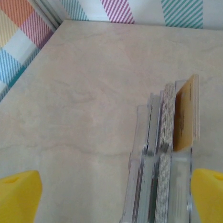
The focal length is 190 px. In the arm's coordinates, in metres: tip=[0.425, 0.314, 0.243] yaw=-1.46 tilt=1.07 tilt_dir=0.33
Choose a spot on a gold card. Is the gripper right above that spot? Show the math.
Gold card: pixel (185, 119)
Going straight down, the gripper lands at: (160, 204)
Gap right in the picture ~ 0.043 m
Gap up in the picture ~ 0.090 m
Picture right, in the arm's axes = (cos(yaw), sin(yaw)) = (cos(-1.46), sin(-1.46)) = (0.111, -0.994)
Picture up, in the arm's axes = (-sin(yaw), cos(yaw)) = (0.994, 0.111)
Move = gap right * picture right + gap up * picture up = 0.043 * (0.111, -0.994) + 0.090 * (0.994, 0.111) = (0.094, -0.033) m
Goal = tip + move = (0.425, 0.314) + (0.094, -0.033) = (0.519, 0.281) m
Distance to move = sqrt(0.094**2 + (-0.033)**2) = 0.100 m
Lined up (within 0.02 m)? 0.100 >= 0.02, so no
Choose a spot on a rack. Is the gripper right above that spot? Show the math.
Rack: pixel (153, 184)
Going straight down, the gripper lands at: (160, 204)
Gap right in the picture ~ -0.009 m
Gap up in the picture ~ 0.023 m
Picture right, in the arm's axes = (cos(yaw), sin(yaw)) = (cos(-1.46), sin(-1.46)) = (0.111, -0.994)
Picture up, in the arm's axes = (-sin(yaw), cos(yaw)) = (0.994, 0.111)
Move = gap right * picture right + gap up * picture up = -0.009 * (0.111, -0.994) + 0.023 * (0.994, 0.111) = (0.022, 0.011) m
Goal = tip + move = (0.425, 0.314) + (0.022, 0.011) = (0.447, 0.325) m
Distance to move = sqrt(0.022**2 + 0.011**2) = 0.025 m
Lined up (within 0.02 m)? 0.025 >= 0.02, so no
